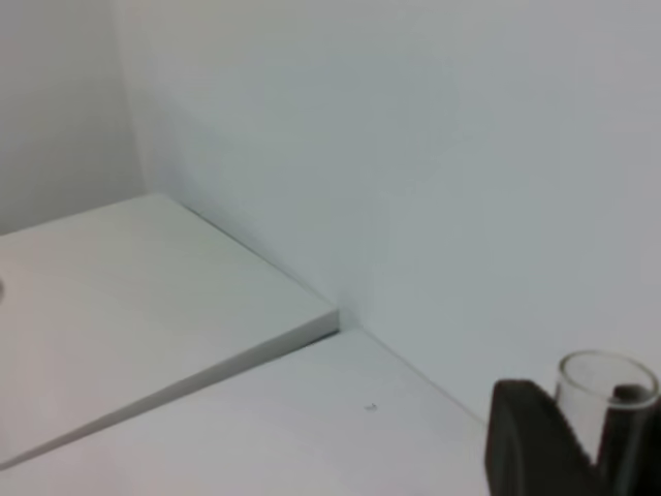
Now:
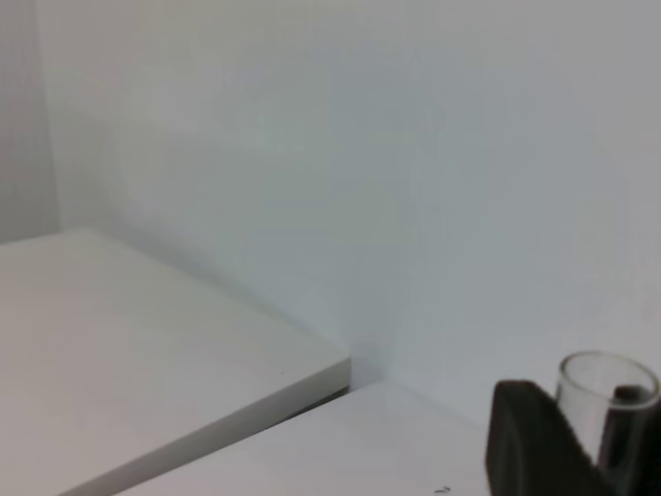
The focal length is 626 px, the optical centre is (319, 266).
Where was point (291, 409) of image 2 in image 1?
[291, 348]
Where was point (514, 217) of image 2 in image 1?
[419, 222]
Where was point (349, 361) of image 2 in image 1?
[337, 311]
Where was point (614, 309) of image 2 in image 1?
[476, 292]
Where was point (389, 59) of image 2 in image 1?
[338, 96]
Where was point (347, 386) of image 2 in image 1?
[337, 329]
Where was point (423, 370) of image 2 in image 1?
[380, 322]
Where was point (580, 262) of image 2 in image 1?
[456, 259]
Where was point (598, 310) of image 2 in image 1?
[468, 292]
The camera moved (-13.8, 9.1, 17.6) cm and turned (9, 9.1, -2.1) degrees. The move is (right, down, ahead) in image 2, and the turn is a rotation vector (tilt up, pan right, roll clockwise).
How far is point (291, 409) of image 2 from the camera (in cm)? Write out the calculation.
In image 1: (291, 348)
Lens distortion: small
Corrected for the turn = (291, 348) rotated by (-9, -9.1, 2.1) degrees = (182, 451)
Shift in x = 182 - 291 = -109 px
Pixels from centre = 182 - 319 = -137 px
Depth = (focal length * move right - pixels from centre * move ahead) / shift = (626 * (-13.8) - (-137) * 17.6) / (-109) = (-8638.8 - (-2411.2)) / (-109) = -6227.6 / (-109) = 57.1 cm
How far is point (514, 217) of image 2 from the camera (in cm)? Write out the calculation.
In image 1: (419, 222)
Lens distortion: small
Corrected for the turn = (419, 222) rotated by (-9, -9.1, 2.1) degrees = (318, 323)
Shift in x = 318 - 514 = -196 px
Pixels from centre = 318 - 319 = -1 px
Depth = (focal length * move right - pixels from centre * move ahead) / shift = (626 * (-13.8) - (-1) * 17.6) / (-196) = (-8638.8 - (-17.6)) / (-196) = -8621.2 / (-196) = 44.0 cm
